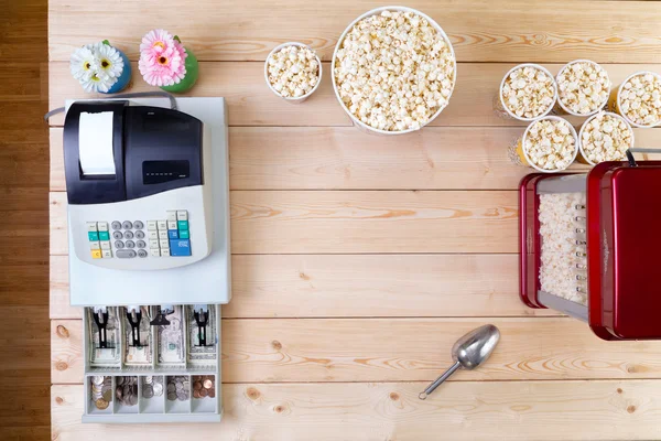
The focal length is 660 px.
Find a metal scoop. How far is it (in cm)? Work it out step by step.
Position in the image: (468, 353)
Endpoints: (420, 398), (497, 327)
Apparent size = sqrt((497 - 420)**2 + (398 - 327)**2) = 105 px
Actual size ~ 24.1 cm
Depth = focal length * actual size / apparent size = 660 * 24.1 / 105 = 151.5 cm
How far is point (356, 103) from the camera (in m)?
1.367
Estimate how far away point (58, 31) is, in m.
1.508
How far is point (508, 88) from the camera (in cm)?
145.7
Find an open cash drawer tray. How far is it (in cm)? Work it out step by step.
Position in the image: (152, 368)
Endpoints: (85, 370), (220, 367)
Apparent size = sqrt((220 - 85)**2 + (370 - 367)**2) = 135 px
Actual size ~ 30.5 cm
Depth = focal length * actual size / apparent size = 660 * 30.5 / 135 = 149.1 cm
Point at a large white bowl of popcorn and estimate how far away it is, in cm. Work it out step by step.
Position in the image: (393, 70)
Endpoints: (382, 133), (403, 7)
Apparent size = sqrt((403 - 382)**2 + (133 - 7)**2) = 128 px
Actual size ~ 26.6 cm
Depth = focal length * actual size / apparent size = 660 * 26.6 / 128 = 137.2 cm
